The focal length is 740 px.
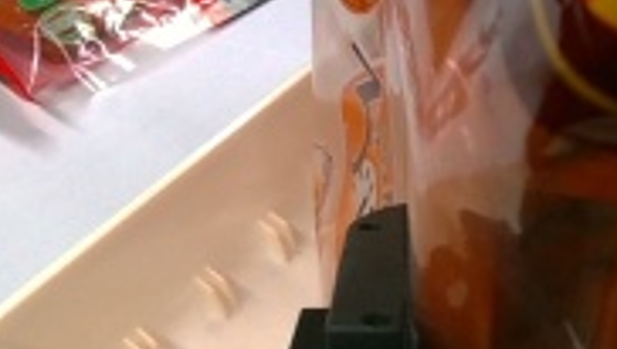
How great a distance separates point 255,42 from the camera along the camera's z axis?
0.309 metres

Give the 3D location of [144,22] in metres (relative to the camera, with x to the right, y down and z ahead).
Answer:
(-0.064, -0.061, 0.314)

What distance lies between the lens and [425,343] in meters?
0.079

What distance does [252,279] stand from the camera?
0.224 meters

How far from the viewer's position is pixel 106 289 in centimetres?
19.4

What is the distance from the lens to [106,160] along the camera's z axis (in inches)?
11.00

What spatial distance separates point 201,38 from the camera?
0.317 m

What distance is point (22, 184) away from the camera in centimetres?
27.9

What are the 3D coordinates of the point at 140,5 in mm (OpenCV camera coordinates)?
(-65, -68, 316)

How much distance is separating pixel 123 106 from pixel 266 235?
103 mm

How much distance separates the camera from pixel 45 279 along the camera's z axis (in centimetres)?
18.1

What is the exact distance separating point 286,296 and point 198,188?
47mm

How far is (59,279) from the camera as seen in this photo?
0.183 meters

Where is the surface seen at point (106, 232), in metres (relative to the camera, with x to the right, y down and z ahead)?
(-0.047, 0.014, 0.187)
